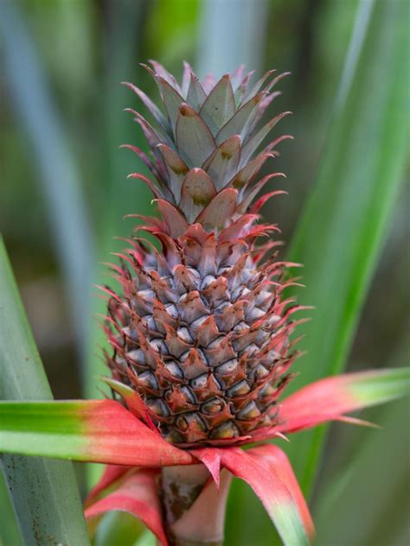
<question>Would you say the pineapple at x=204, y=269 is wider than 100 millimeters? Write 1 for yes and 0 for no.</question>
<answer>0</answer>
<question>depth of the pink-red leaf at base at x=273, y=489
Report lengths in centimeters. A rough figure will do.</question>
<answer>42 centimeters.</answer>
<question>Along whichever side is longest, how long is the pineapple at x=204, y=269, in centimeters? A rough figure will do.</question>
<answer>17 centimeters.</answer>
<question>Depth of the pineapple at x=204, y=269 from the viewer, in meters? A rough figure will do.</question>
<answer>0.45 meters.</answer>
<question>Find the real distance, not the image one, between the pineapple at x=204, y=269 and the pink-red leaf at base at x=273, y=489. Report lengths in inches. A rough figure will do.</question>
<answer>4 inches.</answer>
